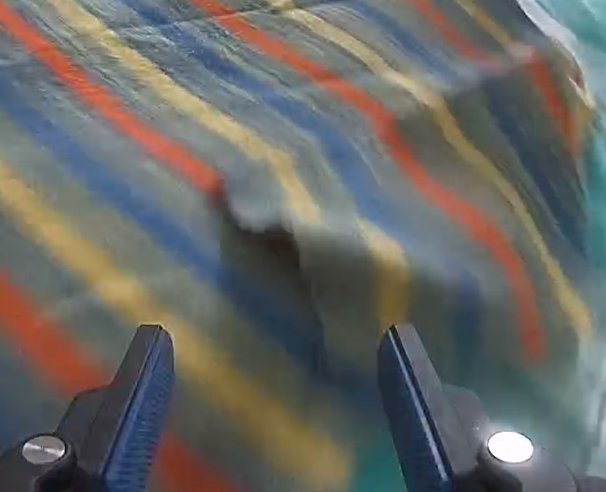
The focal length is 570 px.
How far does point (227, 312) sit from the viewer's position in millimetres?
183

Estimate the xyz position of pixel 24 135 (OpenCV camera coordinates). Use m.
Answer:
(-0.100, -0.039, 0.186)

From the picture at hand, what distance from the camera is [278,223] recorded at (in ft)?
0.664

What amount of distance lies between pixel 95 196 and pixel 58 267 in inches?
1.18

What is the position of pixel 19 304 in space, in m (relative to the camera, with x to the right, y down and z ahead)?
(-0.086, 0.019, 0.160)

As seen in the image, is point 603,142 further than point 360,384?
Yes

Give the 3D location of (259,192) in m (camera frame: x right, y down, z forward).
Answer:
(-0.016, -0.019, 0.207)

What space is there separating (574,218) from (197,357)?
0.619ft

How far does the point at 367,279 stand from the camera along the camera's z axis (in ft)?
0.629

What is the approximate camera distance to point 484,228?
224 mm

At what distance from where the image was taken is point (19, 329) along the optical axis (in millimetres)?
156

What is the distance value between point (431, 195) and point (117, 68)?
5.35 inches

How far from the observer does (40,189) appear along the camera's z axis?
0.179 meters

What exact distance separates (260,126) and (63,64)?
0.274 ft

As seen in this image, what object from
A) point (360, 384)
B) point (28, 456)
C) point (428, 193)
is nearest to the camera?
point (28, 456)

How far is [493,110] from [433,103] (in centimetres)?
3.2

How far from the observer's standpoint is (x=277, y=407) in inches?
6.88

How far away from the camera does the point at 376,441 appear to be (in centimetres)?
18.3

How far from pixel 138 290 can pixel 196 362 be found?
1.15 inches

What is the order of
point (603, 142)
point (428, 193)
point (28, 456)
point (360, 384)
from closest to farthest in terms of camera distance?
point (28, 456) < point (360, 384) < point (428, 193) < point (603, 142)

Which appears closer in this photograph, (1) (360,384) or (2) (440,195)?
(1) (360,384)

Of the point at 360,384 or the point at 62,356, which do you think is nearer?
the point at 62,356

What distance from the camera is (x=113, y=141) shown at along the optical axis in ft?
0.650
